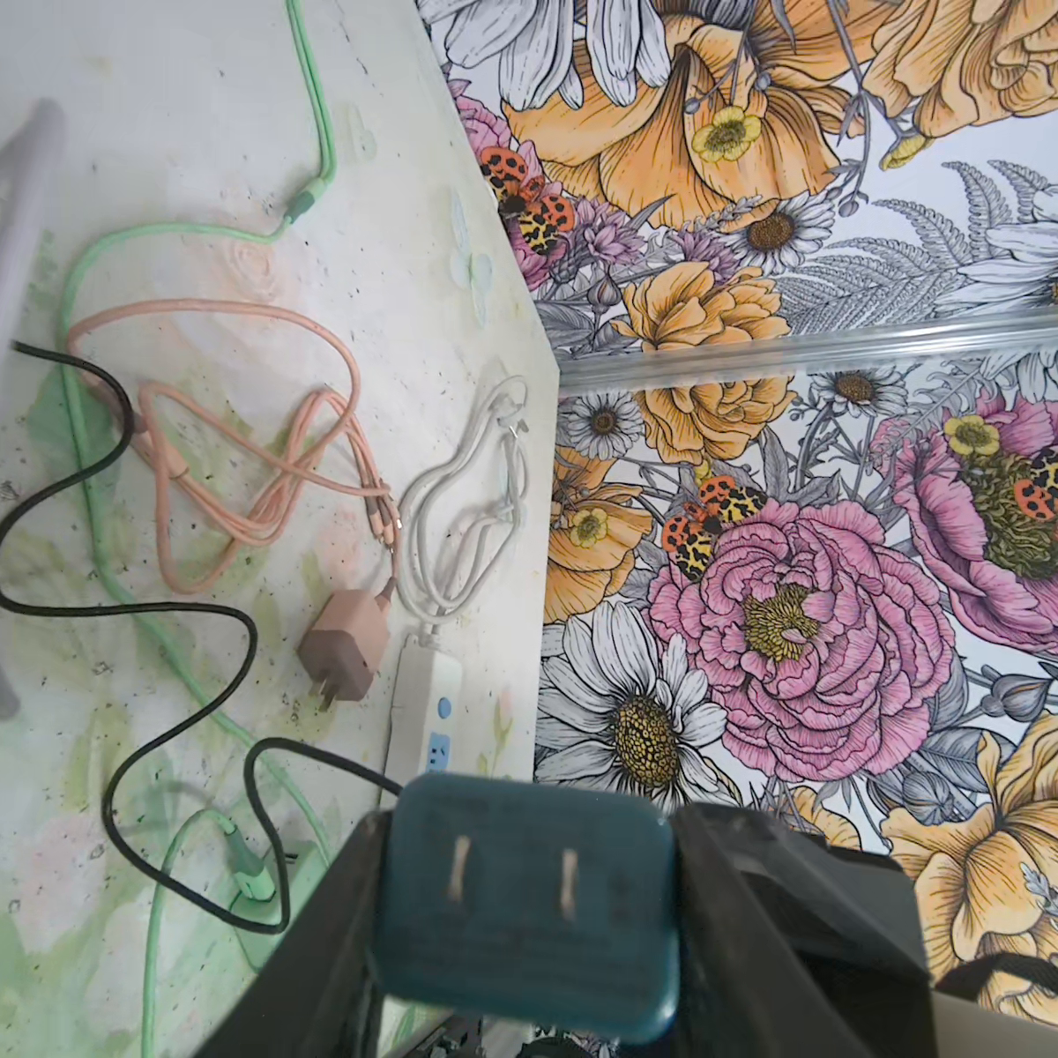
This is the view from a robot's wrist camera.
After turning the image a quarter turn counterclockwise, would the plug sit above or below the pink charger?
Above
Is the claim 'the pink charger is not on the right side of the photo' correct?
Yes
